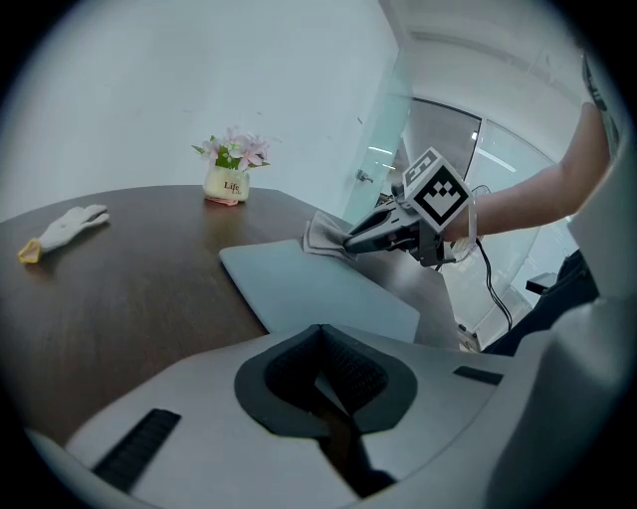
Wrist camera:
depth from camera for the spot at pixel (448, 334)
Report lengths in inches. 6.9
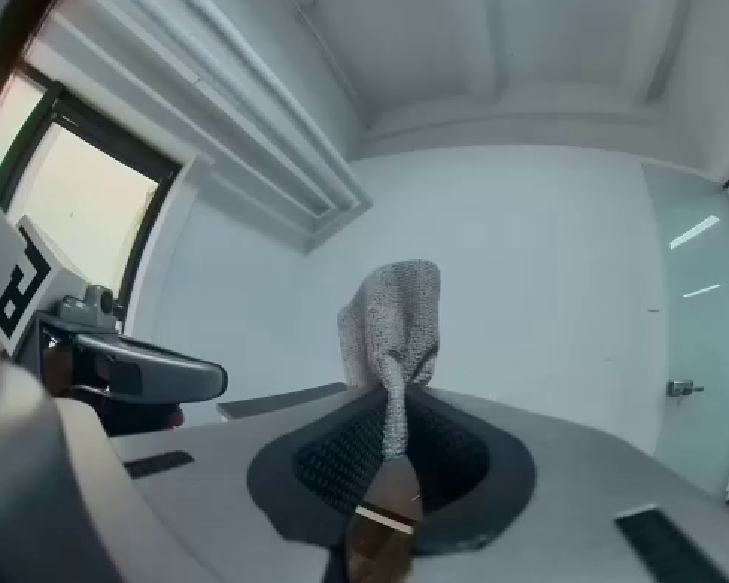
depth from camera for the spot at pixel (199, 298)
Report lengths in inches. 45.9
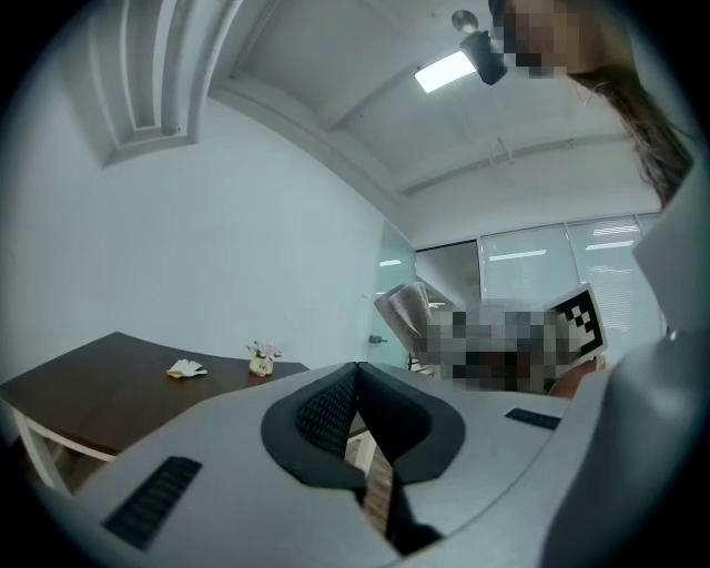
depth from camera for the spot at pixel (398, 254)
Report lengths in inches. 90.3
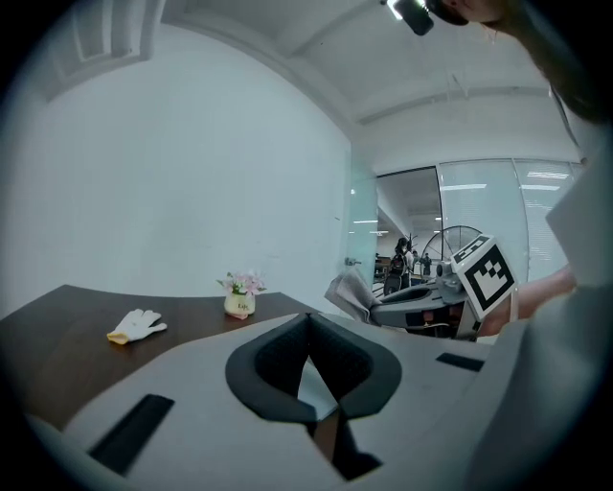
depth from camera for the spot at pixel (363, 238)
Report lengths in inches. 69.3
